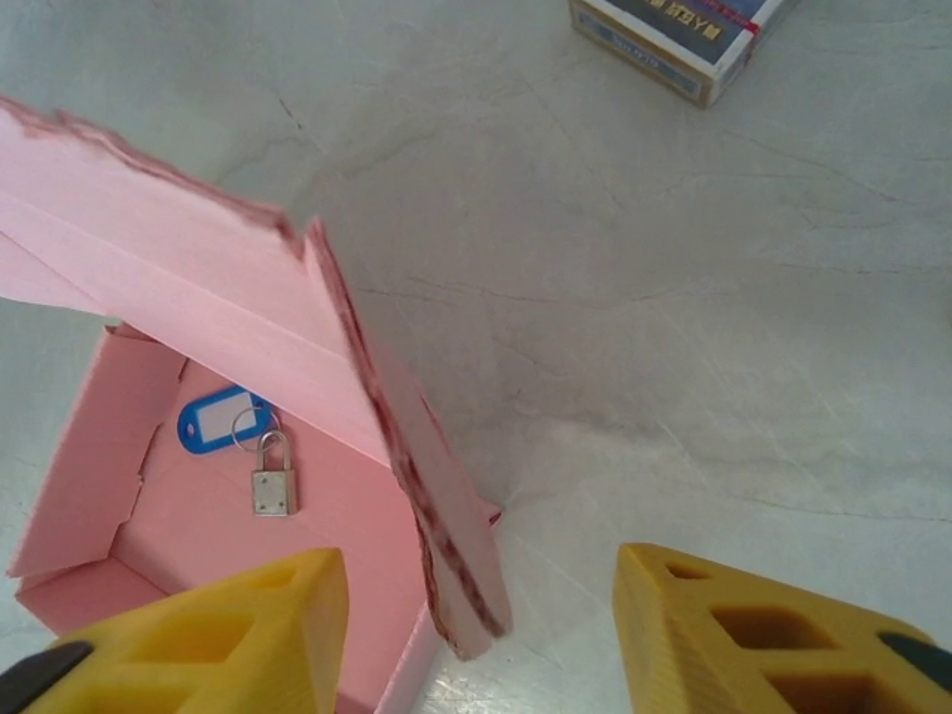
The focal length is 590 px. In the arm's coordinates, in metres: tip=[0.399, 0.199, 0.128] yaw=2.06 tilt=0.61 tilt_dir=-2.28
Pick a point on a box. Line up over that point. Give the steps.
Box: pixel (692, 45)
Where the gripper would land: (559, 492)
Offset right in the picture ~ 0.047 m
Offset up in the picture ~ 0.140 m
Picture right, in the arm's axes = (cos(yaw), sin(yaw)) = (cos(2.06), sin(2.06)) = (-0.470, 0.883)
Picture up, in the arm's axes = (-sin(yaw), cos(yaw)) = (-0.883, -0.470)
Move = offset right * picture right + offset up * picture up = 0.047 * (-0.470, 0.883) + 0.140 * (-0.883, -0.470) = (-0.146, -0.024) m
Goal = tip + move = (0.399, 0.199) + (-0.146, -0.024) = (0.253, 0.175) m
Length of the move = sqrt((-0.146)**2 + (-0.024)**2) = 0.148 m
Already lined up (within 0.02 m)? 0.148 >= 0.02, so no
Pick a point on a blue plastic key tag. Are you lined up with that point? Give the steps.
Blue plastic key tag: pixel (232, 415)
Where the gripper would land: (559, 492)
Offset right in the picture ~ -0.132 m
Offset up in the picture ~ 0.028 m
Picture right, in the arm's axes = (cos(yaw), sin(yaw)) = (cos(2.06), sin(2.06)) = (-0.470, 0.883)
Picture up, in the arm's axes = (-sin(yaw), cos(yaw)) = (-0.883, -0.470)
Move = offset right * picture right + offset up * picture up = -0.132 * (-0.470, 0.883) + 0.028 * (-0.883, -0.470) = (0.037, -0.130) m
Goal = tip + move = (0.399, 0.199) + (0.037, -0.130) = (0.436, 0.069) m
Length of the move = sqrt(0.037**2 + (-0.130)**2) = 0.135 m
Lined up (within 0.02 m)? 0.135 >= 0.02, so no
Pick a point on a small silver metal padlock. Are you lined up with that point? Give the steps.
Small silver metal padlock: pixel (272, 487)
Where the gripper would land: (559, 492)
Offset right in the picture ~ -0.110 m
Offset up in the picture ~ 0.001 m
Picture right, in the arm's axes = (cos(yaw), sin(yaw)) = (cos(2.06), sin(2.06)) = (-0.470, 0.883)
Picture up, in the arm's axes = (-sin(yaw), cos(yaw)) = (-0.883, -0.470)
Move = offset right * picture right + offset up * picture up = -0.110 * (-0.470, 0.883) + 0.001 * (-0.883, -0.470) = (0.051, -0.098) m
Goal = tip + move = (0.399, 0.199) + (0.051, -0.098) = (0.450, 0.101) m
Length of the move = sqrt(0.051**2 + (-0.098)**2) = 0.110 m
Lined up (within 0.02 m)? 0.110 >= 0.02, so no
